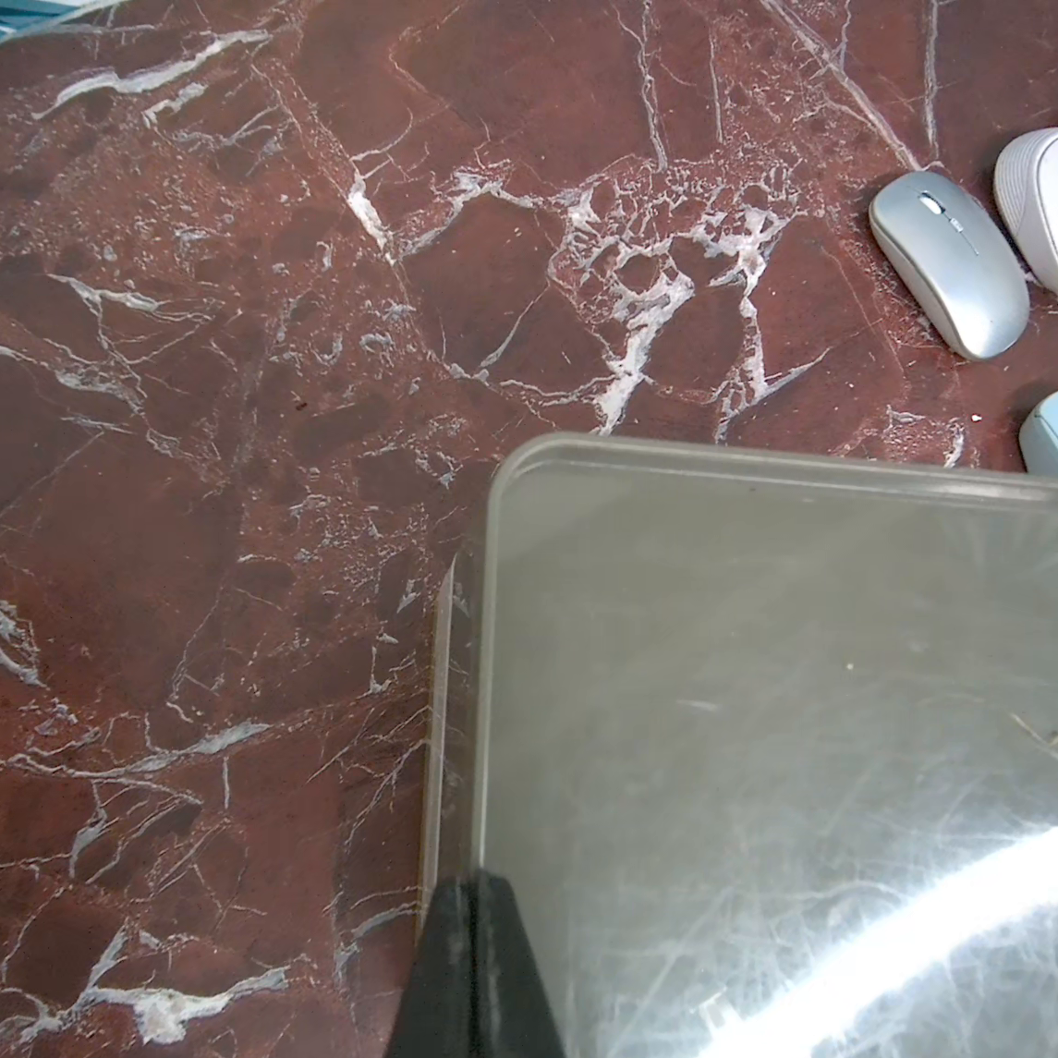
**the silver mouse @ (936, 233) how wide**
5.7 centimeters.

**I'm curious how long the silver mouse @ (936, 233) is.**
11.0 centimeters.

**Work out how far the silver mouse @ (936, 233) is from the camera's viewpoint.**
35.0 centimeters.

